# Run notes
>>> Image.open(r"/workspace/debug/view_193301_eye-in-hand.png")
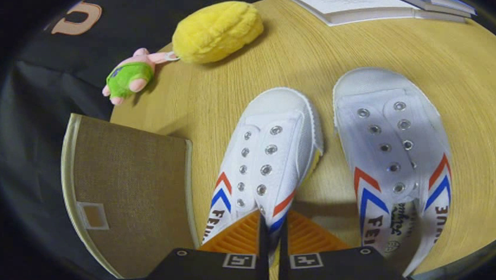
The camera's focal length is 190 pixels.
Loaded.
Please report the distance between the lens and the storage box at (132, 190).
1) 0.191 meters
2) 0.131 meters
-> 1)
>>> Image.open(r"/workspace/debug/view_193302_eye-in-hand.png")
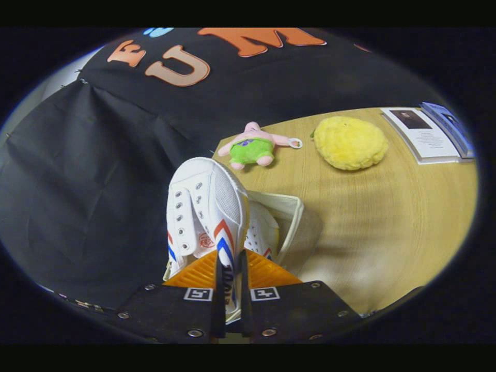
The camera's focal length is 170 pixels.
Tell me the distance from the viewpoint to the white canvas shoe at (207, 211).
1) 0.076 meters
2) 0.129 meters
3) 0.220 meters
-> 2)
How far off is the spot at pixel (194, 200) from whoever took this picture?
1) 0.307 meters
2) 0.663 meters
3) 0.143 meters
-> 3)
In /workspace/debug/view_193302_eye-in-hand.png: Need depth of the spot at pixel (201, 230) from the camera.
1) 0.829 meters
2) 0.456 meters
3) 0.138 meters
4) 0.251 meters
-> 3)
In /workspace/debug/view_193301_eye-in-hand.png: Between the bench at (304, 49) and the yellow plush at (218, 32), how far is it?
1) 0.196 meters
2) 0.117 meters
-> 2)
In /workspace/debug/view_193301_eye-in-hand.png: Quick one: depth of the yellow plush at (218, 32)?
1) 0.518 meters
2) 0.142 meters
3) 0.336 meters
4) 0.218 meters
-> 4)
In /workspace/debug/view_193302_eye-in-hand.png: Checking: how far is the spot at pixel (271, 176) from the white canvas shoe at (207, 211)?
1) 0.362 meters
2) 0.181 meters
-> 1)
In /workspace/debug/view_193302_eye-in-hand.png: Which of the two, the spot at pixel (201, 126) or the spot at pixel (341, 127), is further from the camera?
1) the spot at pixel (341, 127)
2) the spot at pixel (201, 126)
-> 2)
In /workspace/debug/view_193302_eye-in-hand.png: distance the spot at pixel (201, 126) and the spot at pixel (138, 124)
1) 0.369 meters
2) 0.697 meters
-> 1)
